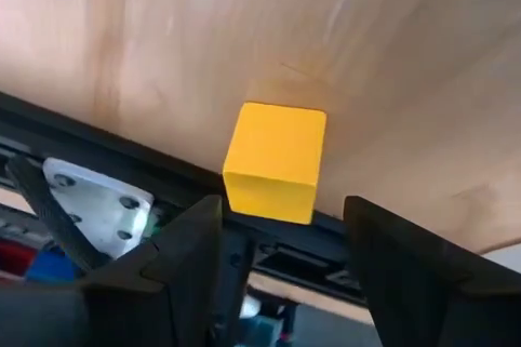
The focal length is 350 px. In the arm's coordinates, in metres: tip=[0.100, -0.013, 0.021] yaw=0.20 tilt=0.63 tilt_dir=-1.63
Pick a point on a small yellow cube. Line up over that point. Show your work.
Small yellow cube: pixel (276, 161)
Where the gripper would land: (283, 204)
Offset right in the image ~ -0.004 m
Offset up in the image ~ 0.012 m
Image right, in the arm's axes = (cos(yaw), sin(yaw)) = (cos(0.20), sin(0.20)) = (0.980, 0.199)
Image up, in the arm's axes = (-sin(yaw), cos(yaw)) = (-0.199, 0.980)
Move = offset right * image right + offset up * image up = -0.004 * (0.980, 0.199) + 0.012 * (-0.199, 0.980) = (-0.006, 0.011) m
Target = tip + move = (0.100, -0.013) + (-0.006, 0.011) = (0.094, -0.002) m
Distance to move = sqrt((-0.006)**2 + 0.011**2) = 0.013 m
Lined up to begin with (within 0.02 m)? 0.013 < 0.02, so yes
